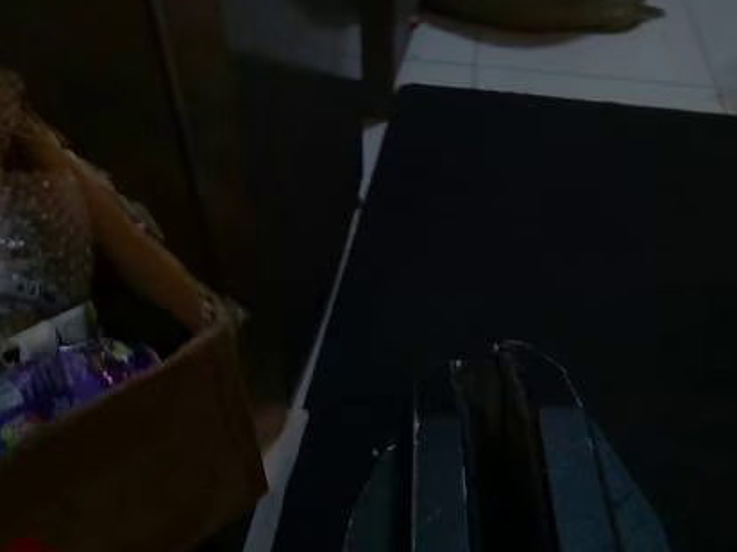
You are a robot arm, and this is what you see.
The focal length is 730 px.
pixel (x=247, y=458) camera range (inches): 17.7
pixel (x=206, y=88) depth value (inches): 25.4
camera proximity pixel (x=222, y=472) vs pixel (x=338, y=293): pixel (x=222, y=472)
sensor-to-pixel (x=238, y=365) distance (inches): 15.3
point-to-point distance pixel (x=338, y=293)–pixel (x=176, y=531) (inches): 28.0
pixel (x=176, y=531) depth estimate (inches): 17.5
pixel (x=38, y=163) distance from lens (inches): 20.0
